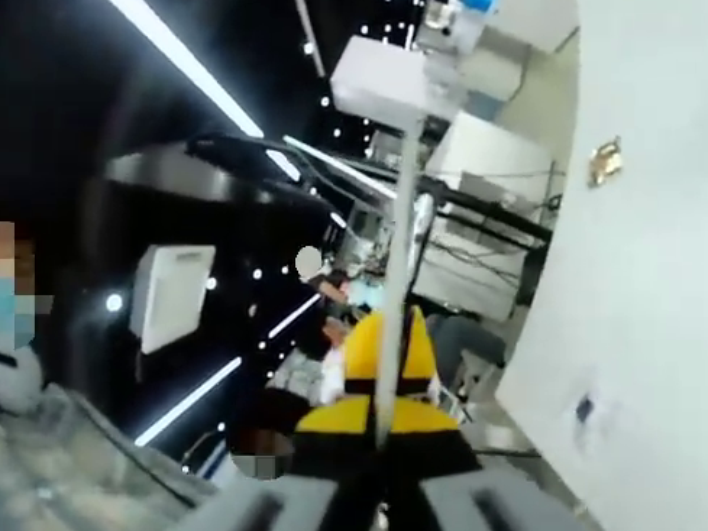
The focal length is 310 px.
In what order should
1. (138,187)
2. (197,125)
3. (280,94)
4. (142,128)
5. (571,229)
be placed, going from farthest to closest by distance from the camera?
(280,94) > (197,125) > (138,187) > (142,128) > (571,229)

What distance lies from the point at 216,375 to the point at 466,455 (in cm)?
471.8

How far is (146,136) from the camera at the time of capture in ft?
5.67

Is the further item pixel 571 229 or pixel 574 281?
pixel 571 229

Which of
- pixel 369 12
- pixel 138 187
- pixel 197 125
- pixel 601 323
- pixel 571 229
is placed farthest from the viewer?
pixel 369 12

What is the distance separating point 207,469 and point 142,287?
3.59 metres

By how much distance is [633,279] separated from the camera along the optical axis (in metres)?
0.19

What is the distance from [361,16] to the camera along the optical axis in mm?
3721

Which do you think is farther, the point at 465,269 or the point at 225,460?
the point at 225,460

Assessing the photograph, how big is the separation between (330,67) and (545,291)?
4676mm

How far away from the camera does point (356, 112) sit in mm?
4489

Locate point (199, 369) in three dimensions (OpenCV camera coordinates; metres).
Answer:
(-2.139, 1.409, 3.592)

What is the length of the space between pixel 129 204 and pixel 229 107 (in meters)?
1.12

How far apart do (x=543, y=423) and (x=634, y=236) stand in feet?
0.70

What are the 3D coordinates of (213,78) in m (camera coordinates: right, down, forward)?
(-1.069, -1.367, 1.760)

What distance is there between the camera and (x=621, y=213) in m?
0.22

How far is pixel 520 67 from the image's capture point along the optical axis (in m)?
2.45

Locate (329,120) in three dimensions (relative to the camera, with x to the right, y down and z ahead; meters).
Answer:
(-0.459, -2.489, 4.808)

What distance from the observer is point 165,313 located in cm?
224.5

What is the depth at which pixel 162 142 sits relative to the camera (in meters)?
1.91

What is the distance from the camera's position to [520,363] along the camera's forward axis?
0.34 m

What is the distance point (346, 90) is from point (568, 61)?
3.14 m
